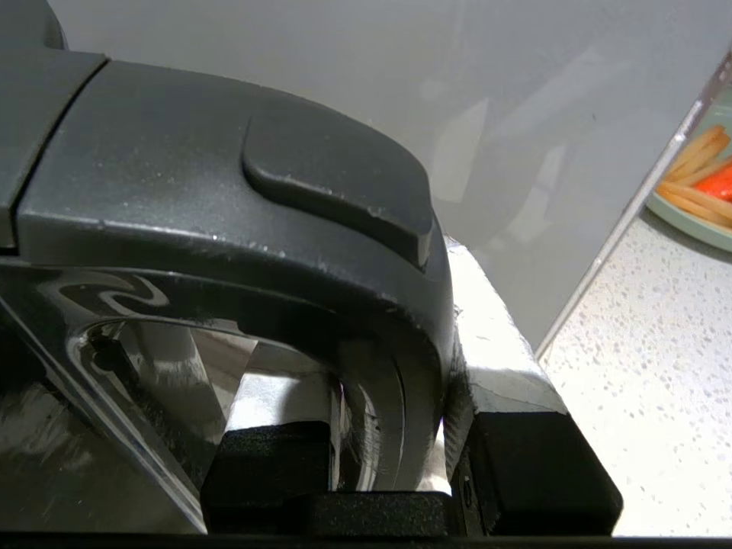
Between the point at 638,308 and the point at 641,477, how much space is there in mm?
108

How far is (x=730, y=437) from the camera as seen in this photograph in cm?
27.0

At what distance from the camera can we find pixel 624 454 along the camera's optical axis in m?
0.26

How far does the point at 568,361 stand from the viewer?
0.29m

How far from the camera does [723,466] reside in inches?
10.24

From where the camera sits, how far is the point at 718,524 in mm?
242

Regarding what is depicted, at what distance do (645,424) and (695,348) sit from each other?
0.217ft

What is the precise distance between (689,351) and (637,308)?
3.7cm

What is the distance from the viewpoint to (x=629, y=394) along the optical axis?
281mm

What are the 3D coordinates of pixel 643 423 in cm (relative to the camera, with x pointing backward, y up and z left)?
(-27.1, -8.0, -14.8)

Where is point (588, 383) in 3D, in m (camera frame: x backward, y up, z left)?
(-0.284, -0.061, -0.125)

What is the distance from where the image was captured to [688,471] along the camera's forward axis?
0.844ft

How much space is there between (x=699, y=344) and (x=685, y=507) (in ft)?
0.34

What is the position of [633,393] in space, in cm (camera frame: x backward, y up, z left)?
(-28.2, -6.6, -14.8)

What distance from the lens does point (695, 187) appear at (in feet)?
1.22

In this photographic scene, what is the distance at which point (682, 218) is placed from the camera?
346mm

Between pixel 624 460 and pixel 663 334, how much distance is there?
0.298 feet
